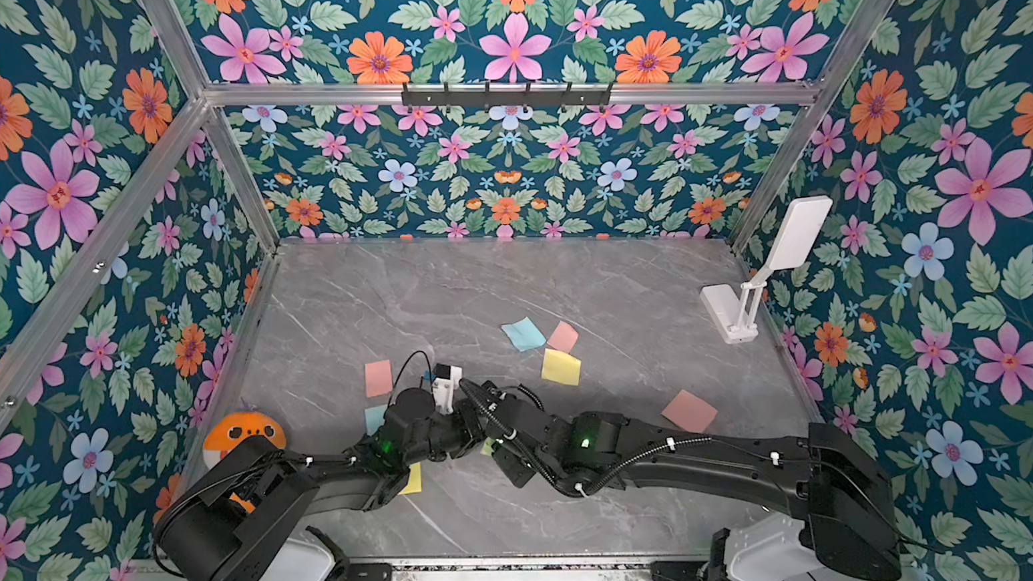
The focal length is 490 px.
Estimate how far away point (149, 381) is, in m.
0.84
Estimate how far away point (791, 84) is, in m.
0.95
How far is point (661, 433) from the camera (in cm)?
53.3
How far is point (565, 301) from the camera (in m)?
1.11
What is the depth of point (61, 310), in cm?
61.6
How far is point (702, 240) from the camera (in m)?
1.26
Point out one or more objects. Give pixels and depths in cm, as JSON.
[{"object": "black hook rail", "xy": [447, 97], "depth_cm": 93.6}, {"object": "white phone stand", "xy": [803, 218], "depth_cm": 81.6}]
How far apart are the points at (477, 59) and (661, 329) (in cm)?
66.9
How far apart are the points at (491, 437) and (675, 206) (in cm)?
84.0
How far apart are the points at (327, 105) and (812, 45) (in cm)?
91.8
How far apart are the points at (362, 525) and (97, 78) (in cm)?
80.2
